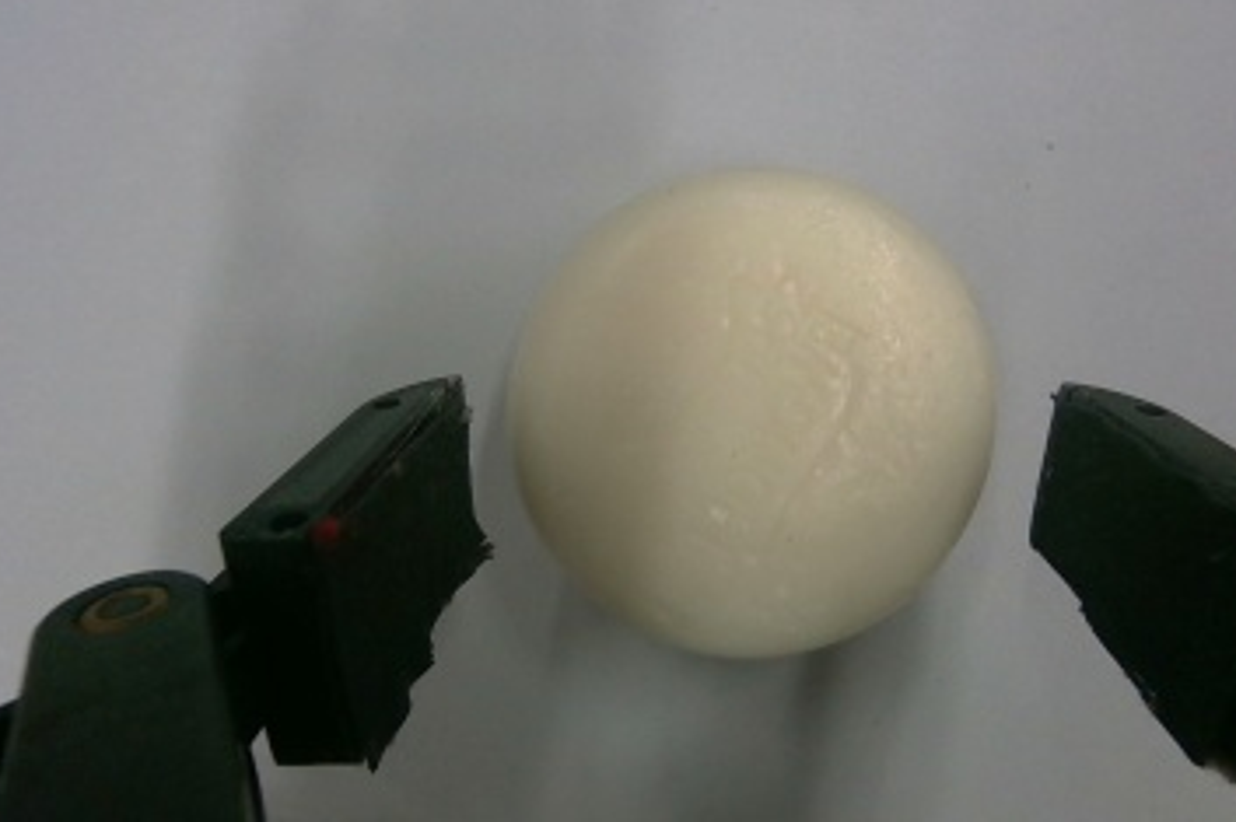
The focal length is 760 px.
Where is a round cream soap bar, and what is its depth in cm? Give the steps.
Pixel: (751, 407)
Opposite edges: (607, 607), (899, 218)
Apparent size = √((899 − 607)² + (607 − 218)²) = 486 px
Physical size ≈ 6.2 cm
Distance = focal length × physical size / apparent size = 760 × 6.2 / 486 = 9.7 cm
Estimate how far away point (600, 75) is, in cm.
13.5
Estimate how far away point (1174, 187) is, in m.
0.13
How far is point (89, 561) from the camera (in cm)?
13.7
